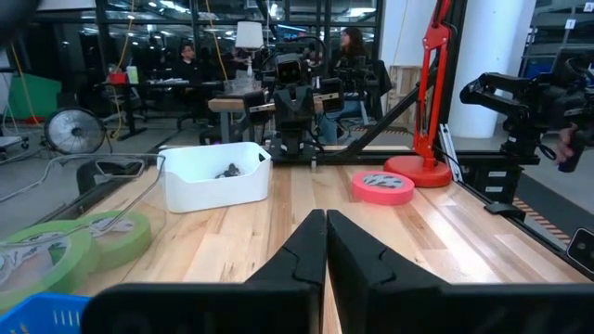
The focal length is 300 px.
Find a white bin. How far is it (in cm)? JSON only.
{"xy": [197, 191], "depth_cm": 50.8}
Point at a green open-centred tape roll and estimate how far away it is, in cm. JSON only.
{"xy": [71, 253], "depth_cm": 32.9}
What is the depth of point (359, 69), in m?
2.077
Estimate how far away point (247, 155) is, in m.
0.650
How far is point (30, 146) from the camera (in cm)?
362.4
